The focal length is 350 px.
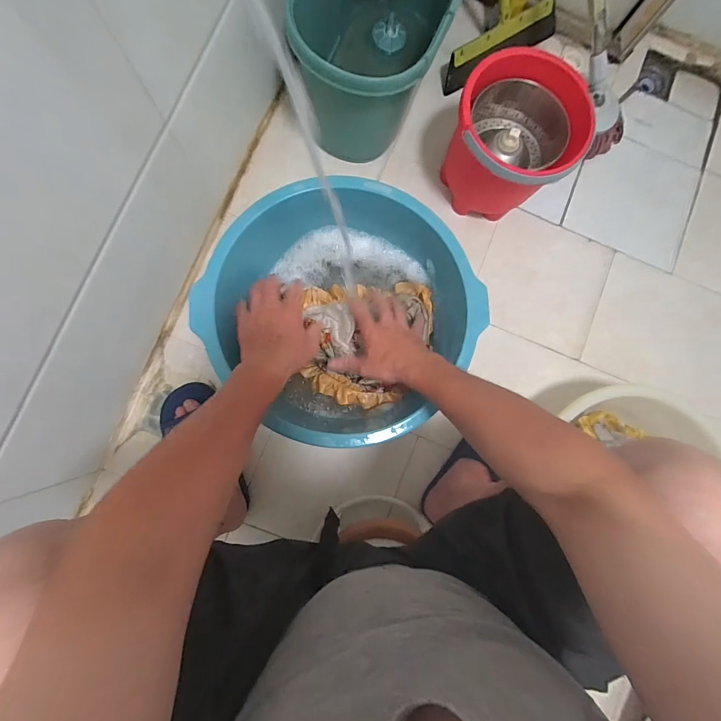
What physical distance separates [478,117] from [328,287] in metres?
0.489

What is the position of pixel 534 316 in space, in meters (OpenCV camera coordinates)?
(0.401, -0.100, 0.799)

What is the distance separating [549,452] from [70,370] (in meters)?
0.652

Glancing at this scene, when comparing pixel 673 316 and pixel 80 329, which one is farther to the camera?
pixel 673 316

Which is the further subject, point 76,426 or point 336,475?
point 336,475

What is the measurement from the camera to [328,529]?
56.0 centimetres

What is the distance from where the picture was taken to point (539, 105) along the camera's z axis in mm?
705

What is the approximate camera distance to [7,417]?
45.6 cm

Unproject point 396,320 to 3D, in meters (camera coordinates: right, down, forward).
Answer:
(0.057, -0.063, 0.546)

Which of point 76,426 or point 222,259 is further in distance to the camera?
point 76,426

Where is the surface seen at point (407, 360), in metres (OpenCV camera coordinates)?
(0.064, 0.000, 0.467)

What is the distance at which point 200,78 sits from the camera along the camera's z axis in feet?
1.767

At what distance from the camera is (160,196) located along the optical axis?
0.560 m

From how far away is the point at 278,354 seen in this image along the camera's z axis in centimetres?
44.2

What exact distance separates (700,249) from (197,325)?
3.487 feet

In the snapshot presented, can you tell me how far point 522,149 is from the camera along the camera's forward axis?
2.227ft

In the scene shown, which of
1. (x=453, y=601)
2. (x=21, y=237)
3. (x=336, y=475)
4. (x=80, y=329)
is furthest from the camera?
(x=336, y=475)

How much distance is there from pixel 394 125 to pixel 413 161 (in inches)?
3.83

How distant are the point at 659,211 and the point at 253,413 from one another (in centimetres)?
108.8

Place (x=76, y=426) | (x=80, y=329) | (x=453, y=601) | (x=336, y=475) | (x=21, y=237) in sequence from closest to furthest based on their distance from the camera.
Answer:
(x=453, y=601)
(x=21, y=237)
(x=80, y=329)
(x=76, y=426)
(x=336, y=475)

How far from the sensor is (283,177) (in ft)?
2.606

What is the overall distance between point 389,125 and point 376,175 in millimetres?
100

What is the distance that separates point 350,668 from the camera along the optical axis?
0.252 m
